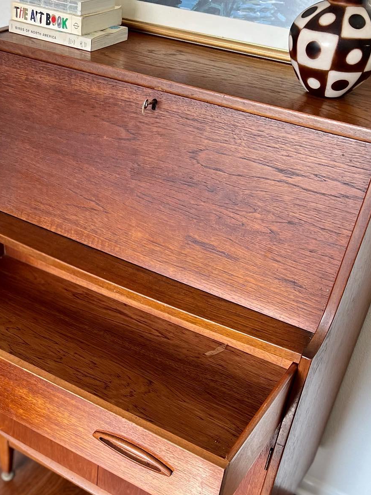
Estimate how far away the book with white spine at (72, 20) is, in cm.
106.2
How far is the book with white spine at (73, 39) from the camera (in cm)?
107.2
